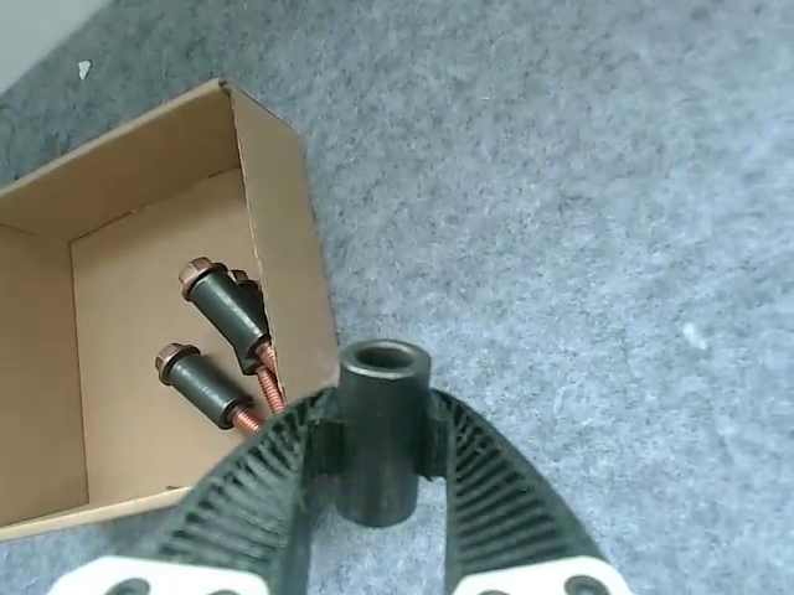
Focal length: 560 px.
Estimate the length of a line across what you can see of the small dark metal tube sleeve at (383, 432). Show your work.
Actual span ≈ 1.7 cm
Endpoints: (343, 431), (424, 435)
Apparent span = √((424 - 343)² + (435 - 431)²) = 81 px
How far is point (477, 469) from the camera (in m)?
0.099
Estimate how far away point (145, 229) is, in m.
0.285
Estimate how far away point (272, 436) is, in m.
0.106
